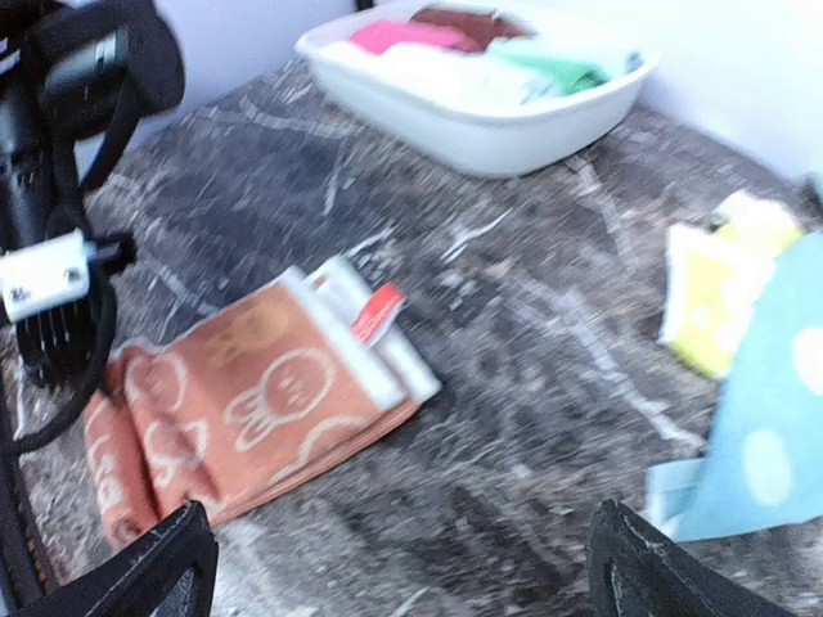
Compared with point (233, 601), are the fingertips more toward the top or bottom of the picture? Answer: top
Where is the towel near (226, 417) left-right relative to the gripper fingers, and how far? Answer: left by 9.7 cm
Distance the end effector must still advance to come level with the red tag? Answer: 15.5 cm
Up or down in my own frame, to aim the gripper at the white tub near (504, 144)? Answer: up
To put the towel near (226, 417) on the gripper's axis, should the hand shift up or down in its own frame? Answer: down
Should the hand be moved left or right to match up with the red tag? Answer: left
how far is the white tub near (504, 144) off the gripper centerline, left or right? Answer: right by 7.7 cm
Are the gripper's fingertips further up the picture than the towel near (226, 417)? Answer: no
